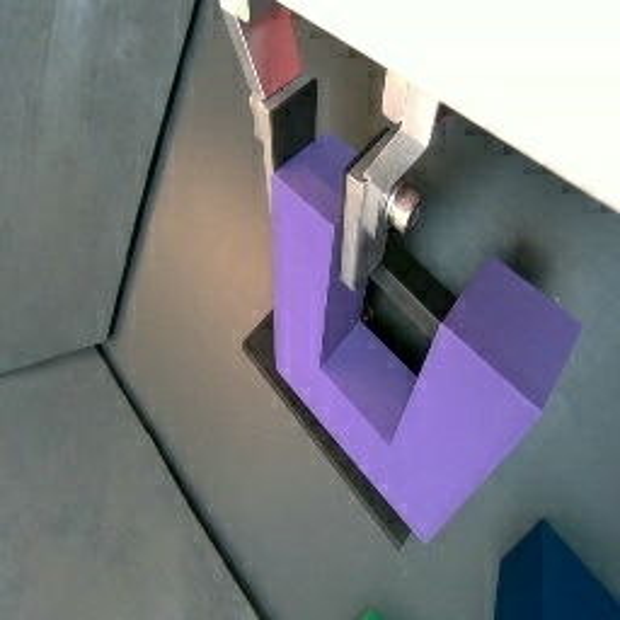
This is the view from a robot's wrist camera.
point 422,270 depth value: 19.7 cm
point 488,374 depth value: 10.2 cm
point 54,71 depth value: 26.5 cm
point 403,400 depth value: 16.5 cm
point 567,534 depth value: 18.0 cm
point 131,54 depth value: 26.6 cm
